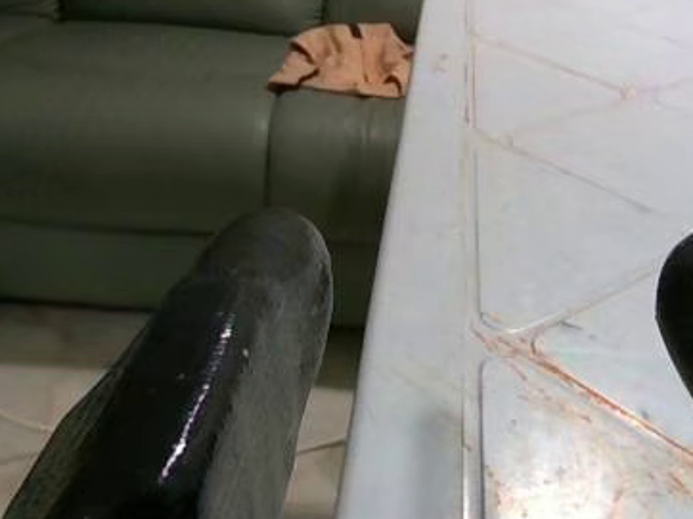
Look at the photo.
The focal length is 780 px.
depth of the spot at pixel <504, 261>
Options: 285 mm | 195 mm
=> 285 mm
Please tell me the depth of the spot at pixel <270, 370> as seen from the camera.
Options: 78 mm | 169 mm | 115 mm | 53 mm
=> 78 mm
How far into the scene is the spot at pixel <686, 475>, counting from the camera?
Options: 346 mm | 204 mm
=> 204 mm
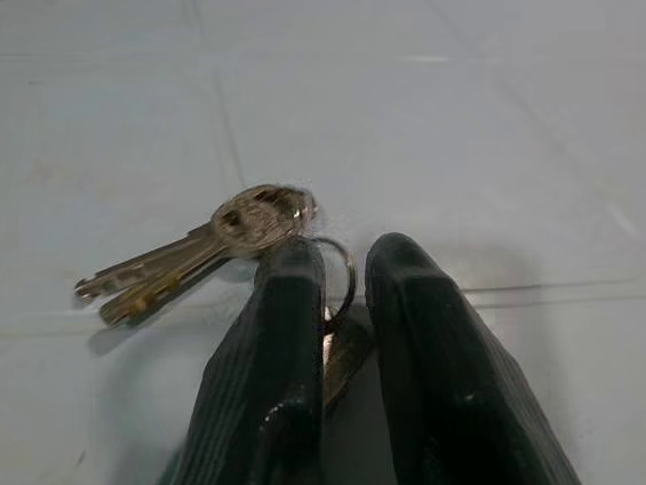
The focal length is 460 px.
depth of the spot at pixel <175, 406>
Options: 43 mm | 195 mm | 92 mm | 20 mm
=> 92 mm
Please tell me the depth of the spot at pixel <599, 225> as seen from the camera.
Options: 137 mm | 30 mm | 50 mm | 83 mm
=> 137 mm
How far into the scene is the spot at pixel <518, 109>, counting from the camera?
Options: 174 mm | 47 mm | 90 mm | 24 mm
=> 174 mm
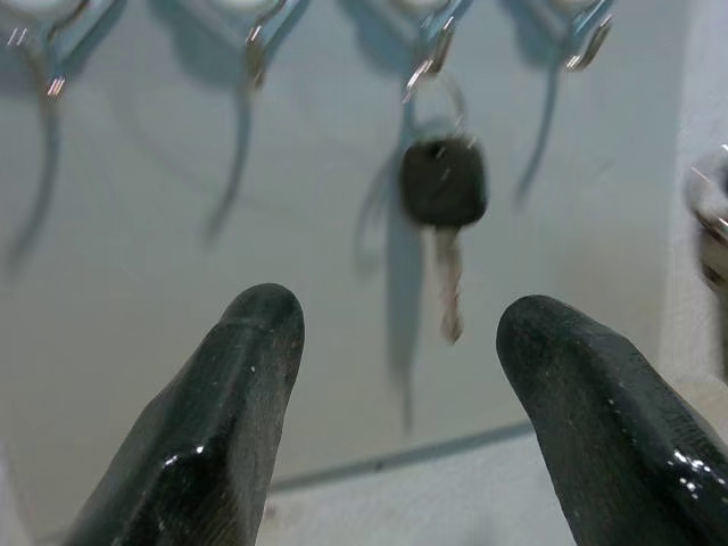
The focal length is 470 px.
depth of the spot at pixel <57, 59>
Options: 140 mm | 34 mm | 69 mm
=> 140 mm
Please tell me the depth of the spot at pixel <436, 170> as seen from the camera.
Options: 230 mm | 162 mm
=> 162 mm
How far into the scene is the spot at pixel <408, 469>, counting from the camera?
Options: 357 mm | 125 mm | 603 mm | 212 mm
=> 212 mm
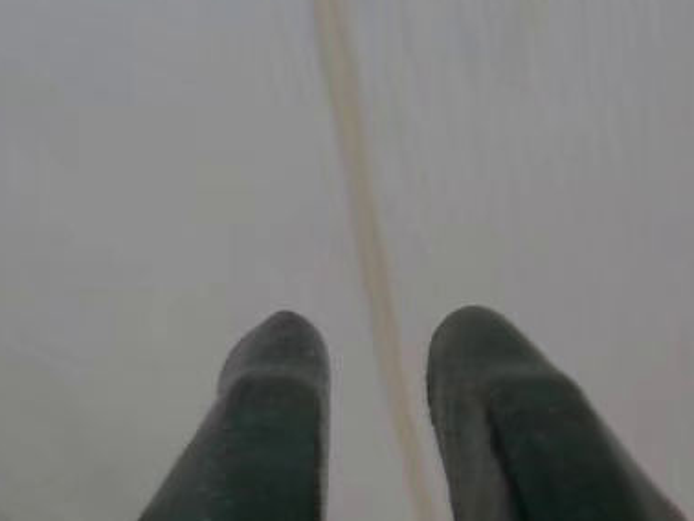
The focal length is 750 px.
depth of the spot at pixel <281, 83>
Options: 166 mm | 882 mm | 505 mm | 289 mm
=> 166 mm
Please tell me the depth of the spot at pixel <318, 468> as seen from the camera.
Options: 136 mm | 34 mm | 68 mm
=> 68 mm
How far into the scene is the spot at pixel <551, 171>, counting from the camera?
Options: 264 mm | 453 mm | 153 mm
=> 153 mm
